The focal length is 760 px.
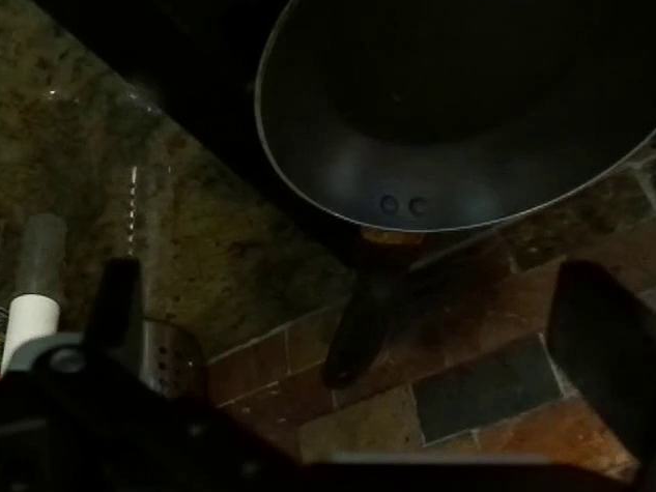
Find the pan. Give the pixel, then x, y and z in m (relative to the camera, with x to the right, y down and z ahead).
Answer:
(490, 41), at (0.079, -0.101, 0.390)

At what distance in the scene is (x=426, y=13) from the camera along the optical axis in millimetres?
371

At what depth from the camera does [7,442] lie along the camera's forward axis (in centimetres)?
9.8

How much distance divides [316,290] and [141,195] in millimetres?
182

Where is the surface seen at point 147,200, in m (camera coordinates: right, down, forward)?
(-0.129, -0.033, 0.533)

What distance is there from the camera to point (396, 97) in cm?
40.6

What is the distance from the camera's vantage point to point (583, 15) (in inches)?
15.07

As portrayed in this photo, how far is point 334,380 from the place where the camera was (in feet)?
2.009

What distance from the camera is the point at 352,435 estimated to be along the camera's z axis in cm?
58.5

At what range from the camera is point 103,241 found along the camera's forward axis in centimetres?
56.2

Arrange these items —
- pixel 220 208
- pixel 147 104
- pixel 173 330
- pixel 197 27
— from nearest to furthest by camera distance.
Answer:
1. pixel 197 27
2. pixel 147 104
3. pixel 220 208
4. pixel 173 330

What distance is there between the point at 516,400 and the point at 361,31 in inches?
10.86

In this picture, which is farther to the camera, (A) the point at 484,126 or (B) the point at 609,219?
(B) the point at 609,219

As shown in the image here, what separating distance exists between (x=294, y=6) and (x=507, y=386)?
0.318 meters

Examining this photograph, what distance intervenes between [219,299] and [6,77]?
0.901 feet

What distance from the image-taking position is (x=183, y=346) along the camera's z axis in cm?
67.4

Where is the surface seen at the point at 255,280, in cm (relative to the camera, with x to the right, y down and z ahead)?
(-6.0, 2.8, 62.1)

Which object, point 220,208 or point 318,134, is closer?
point 318,134
